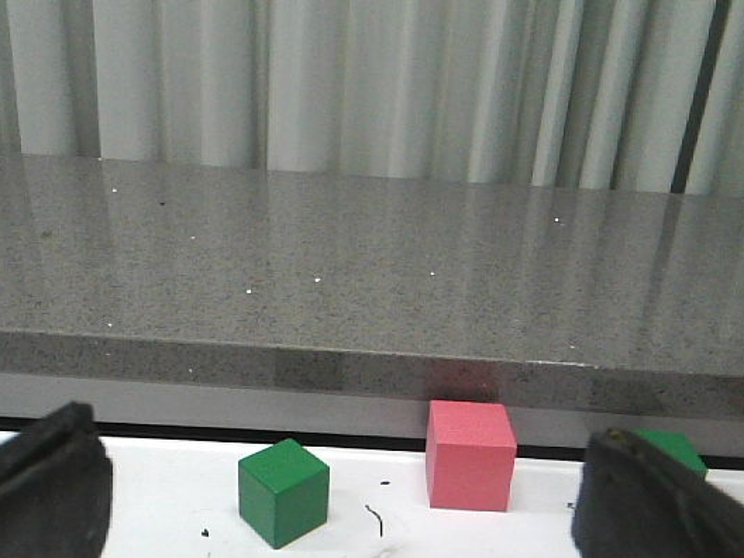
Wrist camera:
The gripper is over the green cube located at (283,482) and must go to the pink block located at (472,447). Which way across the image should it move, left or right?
Right.
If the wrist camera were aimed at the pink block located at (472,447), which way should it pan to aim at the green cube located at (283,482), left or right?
Left.
